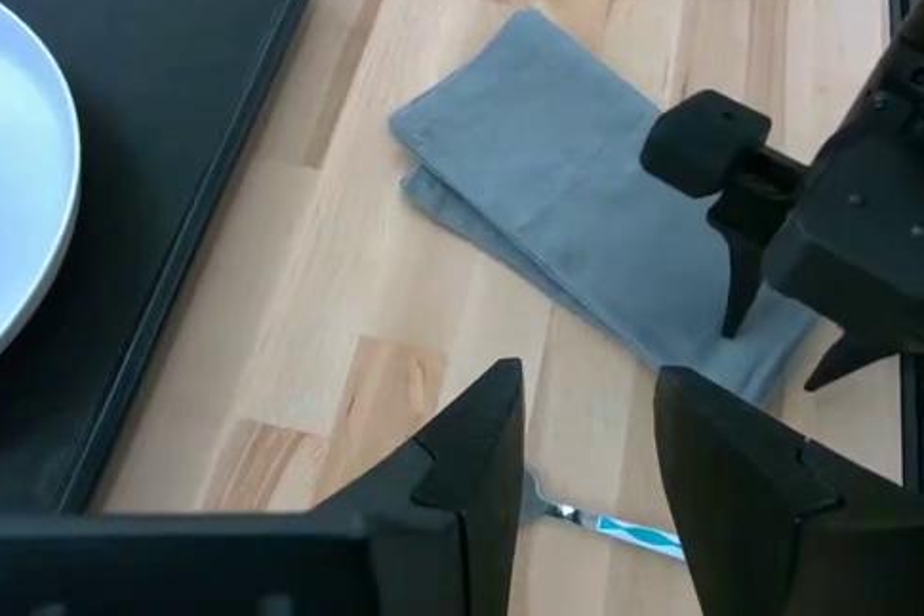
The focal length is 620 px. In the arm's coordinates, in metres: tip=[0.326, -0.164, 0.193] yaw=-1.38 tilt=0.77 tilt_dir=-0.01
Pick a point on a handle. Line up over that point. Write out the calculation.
Handle: pixel (641, 536)
Where the gripper would land: (479, 479)
Gap right in the image: about 0.072 m
Gap up in the image: about -0.024 m
Image right, in the arm's axes = (cos(yaw), sin(yaw)) = (cos(-1.38), sin(-1.38)) = (0.190, -0.982)
Image up, in the arm's axes = (-sin(yaw), cos(yaw)) = (0.982, 0.190)
Move = gap right * image right + gap up * image up = 0.072 * (0.190, -0.982) + (-0.024) * (0.982, 0.190) = (-0.010, -0.075) m
Goal = tip + move = (0.326, -0.164) + (-0.010, -0.075) = (0.316, -0.239) m
Length of the move = sqrt((-0.010)^2 + (-0.075)^2) = 0.076 m
Lined up before the move (within 0.02 m)? 0.076 >= 0.02, so no
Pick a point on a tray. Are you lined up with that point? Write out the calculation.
Tray: pixel (162, 8)
Where the gripper would land: (479, 479)
Gap right in the image: about -0.186 m
Gap up in the image: about 0.244 m
Image right, in the arm's axes = (cos(yaw), sin(yaw)) = (cos(-1.38), sin(-1.38)) = (0.190, -0.982)
Image up, in the arm's axes = (-sin(yaw), cos(yaw)) = (0.982, 0.190)
Move = gap right * image right + gap up * image up = -0.186 * (0.190, -0.982) + 0.244 * (0.982, 0.190) = (0.204, 0.229) m
Goal = tip + move = (0.326, -0.164) + (0.204, 0.229) = (0.530, 0.065) m
Length of the move = sqrt(0.204^2 + 0.229^2) = 0.307 m
Lined up (within 0.02 m)? 0.307 >= 0.02, so no
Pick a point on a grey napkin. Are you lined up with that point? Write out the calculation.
Grey napkin: pixel (522, 132)
Where the gripper would land: (479, 479)
Gap right in the image: about 0.014 m
Gap up in the image: about 0.181 m
Image right, in the arm's axes = (cos(yaw), sin(yaw)) = (cos(-1.38), sin(-1.38)) = (0.190, -0.982)
Image up, in the arm's axes = (-sin(yaw), cos(yaw)) = (0.982, 0.190)
Move = gap right * image right + gap up * image up = 0.014 * (0.190, -0.982) + 0.181 * (0.982, 0.190) = (0.180, 0.021) m
Goal = tip + move = (0.326, -0.164) + (0.180, 0.021) = (0.506, -0.143) m
Length of the move = sqrt(0.180^2 + 0.021^2) = 0.181 m
Lined up (within 0.02 m)? 0.181 >= 0.02, so no
